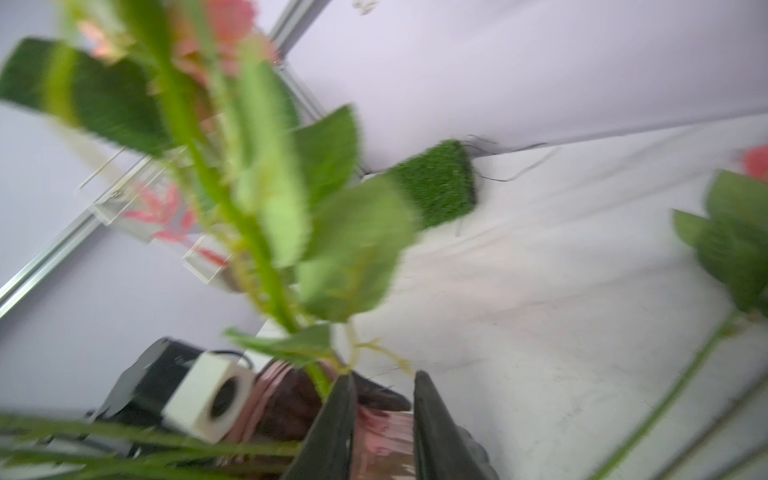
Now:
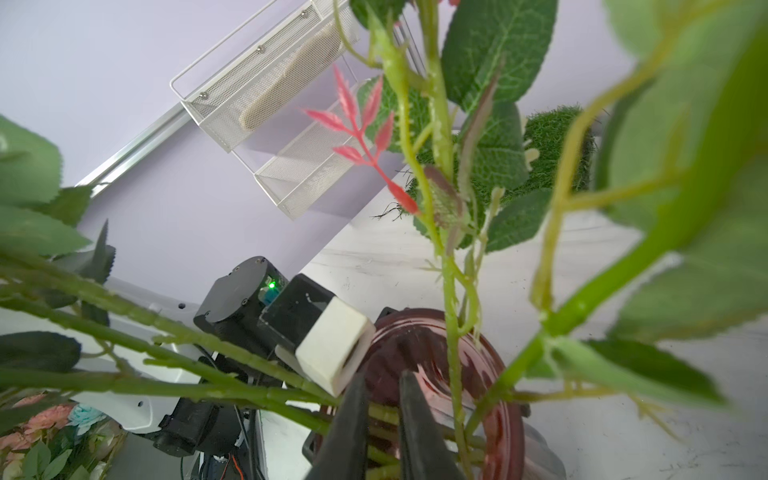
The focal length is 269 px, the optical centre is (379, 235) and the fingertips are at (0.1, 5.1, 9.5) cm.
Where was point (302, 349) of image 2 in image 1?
[168, 406]
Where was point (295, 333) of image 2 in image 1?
[162, 394]
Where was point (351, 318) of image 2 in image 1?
[216, 366]
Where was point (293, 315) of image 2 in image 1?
[163, 380]
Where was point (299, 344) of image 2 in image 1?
[164, 403]
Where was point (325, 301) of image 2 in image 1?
[193, 358]
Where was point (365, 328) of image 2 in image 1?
[232, 372]
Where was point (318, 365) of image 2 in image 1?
[182, 416]
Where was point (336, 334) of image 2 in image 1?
[201, 384]
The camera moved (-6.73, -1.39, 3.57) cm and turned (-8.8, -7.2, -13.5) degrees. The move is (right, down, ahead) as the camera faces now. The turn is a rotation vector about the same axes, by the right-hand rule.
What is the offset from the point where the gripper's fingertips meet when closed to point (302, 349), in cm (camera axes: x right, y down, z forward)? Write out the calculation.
Match in image 1: (168, 406)
Lens distortion: small
With the camera's turn undone = (168, 406) rotated by (8.8, 7.2, 13.5) degrees = (205, 301)
Parallax in x = 205 - 302 = -97 px
Pixels from centre = 205 - 379 = -174 px
Depth = (focal length * move right - pixels from centre * move ahead) / parallax = (269 * (-6.73) - (-174) * 3.57) / (-97) = (-1810.37 - (-621.18)) / (-97) = -1189.19 / (-97) = 12.3 cm
Right of the camera: about -3.5 cm
Down from the camera: about 4.8 cm
From the fingertips = (right, down, depth) - fingertips = (-3.5, 4.8, 12.3) - (0.1, 5.1, 9.5) = (-3.6, -0.3, 2.8) cm
Would the fingertips close on that exact spot? no
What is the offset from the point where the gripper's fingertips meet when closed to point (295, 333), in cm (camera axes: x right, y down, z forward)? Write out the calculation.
Match in image 1: (162, 394)
Lens distortion: small
With the camera's turn undone = (162, 394) rotated by (8.8, 7.2, 13.5) degrees = (201, 290)
Parallax in x = 201 - 295 = -94 px
Pixels from centre = 201 - 379 = -178 px
Depth = (focal length * move right - pixels from centre * move ahead) / parallax = (269 * (-6.73) - (-178) * 3.57) / (-94) = (-1810.37 - (-635.46)) / (-94) = -1174.91 / (-94) = 12.5 cm
Right of the camera: about -3.9 cm
Down from the camera: about 4.3 cm
From the fingertips = (right, down, depth) - fingertips = (-3.9, 4.3, 12.5) - (0.1, 5.1, 9.5) = (-4.0, -0.8, 3.0) cm
Would the fingertips close on that exact spot? no
